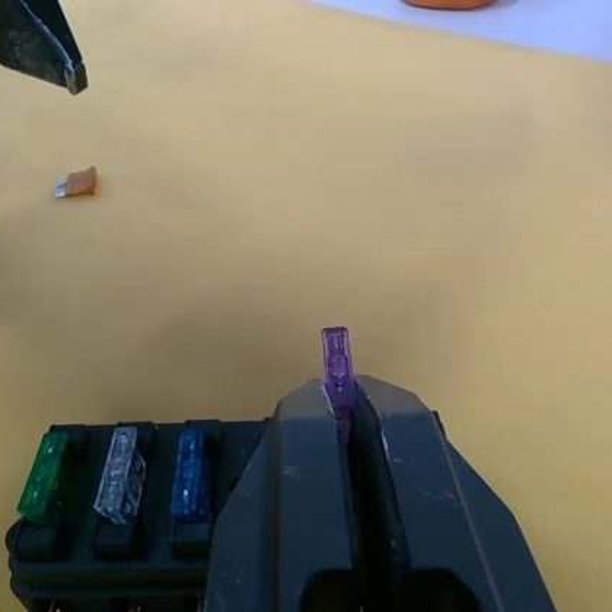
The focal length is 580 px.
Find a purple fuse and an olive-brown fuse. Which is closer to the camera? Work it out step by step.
Purple fuse: pixel (335, 362), depth ≈ 9.9 cm
Olive-brown fuse: pixel (77, 181), depth ≈ 26.6 cm
Comparison: 9.9 < 26.6
Closer: purple fuse
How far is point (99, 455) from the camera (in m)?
0.14
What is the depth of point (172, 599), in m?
0.12
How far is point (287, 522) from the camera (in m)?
0.06
